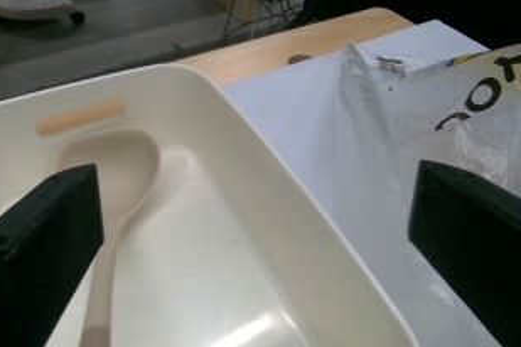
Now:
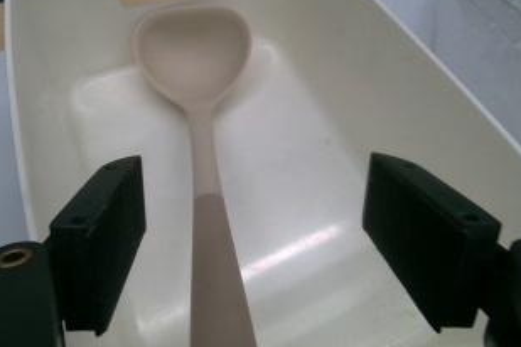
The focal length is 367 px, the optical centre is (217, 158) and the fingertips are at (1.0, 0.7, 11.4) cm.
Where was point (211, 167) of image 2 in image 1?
[104, 296]
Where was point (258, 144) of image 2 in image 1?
[172, 250]
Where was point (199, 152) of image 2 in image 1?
[99, 277]
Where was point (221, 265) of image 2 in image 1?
out of view
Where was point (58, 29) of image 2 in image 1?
out of view
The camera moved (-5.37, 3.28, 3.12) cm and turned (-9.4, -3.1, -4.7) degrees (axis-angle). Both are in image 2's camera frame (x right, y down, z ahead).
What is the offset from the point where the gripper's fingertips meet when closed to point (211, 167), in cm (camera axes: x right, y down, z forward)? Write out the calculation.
Match in image 1: (104, 296)
Lens distortion: small
With the camera's turn undone = (104, 296) rotated by (9.4, 3.1, 4.7) degrees = (122, 221)
Parallax in x = 122 − 211 = -89 px
Pixels from centre = 122 − 217 = -95 px
Depth = (focal length × move right − pixels from centre × move ahead) ÷ parallax = (367 × (-5.37) − (-95) × 3.12) ÷ (-89) = (-1970.79 − (-296.4)) ÷ (-89) = -1674.39 ÷ (-89) = 18.8 cm
Right of the camera = (x − centre x) × depth ÷ focal length = (211 − 217) × 18.8 ÷ 367 = -0.3 cm
Down from the camera = (y − centre y) × depth ÷ focal length = (167 − 158) × 18.8 ÷ 367 = 0.5 cm
From the fingertips = (right, down, depth) − fingertips = (-0.3, 0.5, 18.8) − (1.0, 0.7, 11.4) = (-1.3, -0.2, 7.4) cm
Is that point where the fingertips would close? no
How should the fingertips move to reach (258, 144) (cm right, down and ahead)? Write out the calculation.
Match in image 1: (172, 250)
Lens distortion: small
With the camera's turn undone = (172, 250) rotated by (9.4, 3.1, 4.7) degrees = (188, 185)
Parallax in x = 188 − 258 = -70 px
Pixels from centre = 188 − 217 = -29 px
Depth = (focal length × move right − pixels from centre × move ahead) ÷ parallax = (367 × (-5.37) − (-29) × 3.12) ÷ (-70) = (-1970.79 − (-90.48)) ÷ (-70) = -1880.31 ÷ (-70) = 26.9 cm
Right of the camera = (x − centre x) × depth ÷ focal length = (258 − 217) × 26.9 ÷ 367 = 3.0 cm
Down from the camera = (y − centre y) × depth ÷ focal length = (144 − 158) × 26.9 ÷ 367 = -1.0 cm
From the fingertips = (right, down, depth) − fingertips = (3.0, -1.0, 26.9) − (1.0, 0.7, 11.4) = (2.0, -1.7, 15.5) cm
Is that point where the fingertips would close? no
